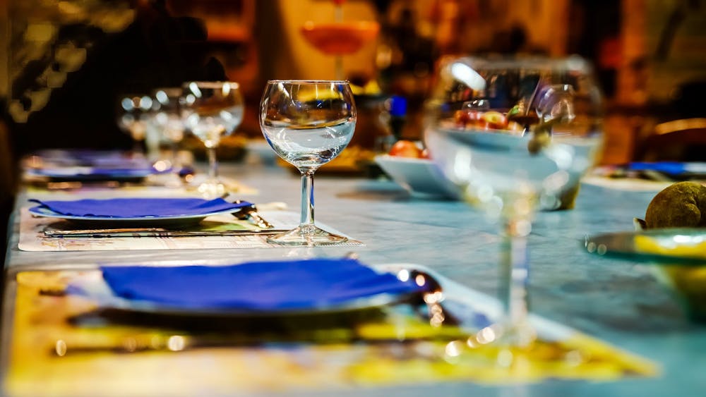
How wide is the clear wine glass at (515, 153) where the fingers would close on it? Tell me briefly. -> Around 11cm, I'd say.
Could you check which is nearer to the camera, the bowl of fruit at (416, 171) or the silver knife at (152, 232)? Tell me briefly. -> the silver knife
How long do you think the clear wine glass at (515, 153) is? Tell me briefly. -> Around 19cm long.
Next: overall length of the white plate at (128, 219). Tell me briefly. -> It comes to about 19cm.
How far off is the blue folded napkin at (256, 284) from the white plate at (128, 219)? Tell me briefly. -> approx 36cm
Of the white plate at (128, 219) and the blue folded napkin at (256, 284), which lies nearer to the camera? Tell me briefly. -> The blue folded napkin is nearer.
